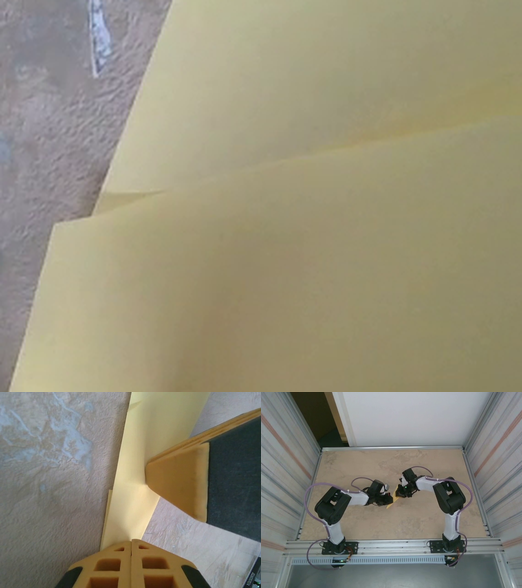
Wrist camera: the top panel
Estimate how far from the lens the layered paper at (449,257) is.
6.5 cm
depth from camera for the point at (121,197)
8.3 cm
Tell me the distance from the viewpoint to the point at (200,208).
7.7 cm
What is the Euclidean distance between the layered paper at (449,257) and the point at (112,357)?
4.6 cm
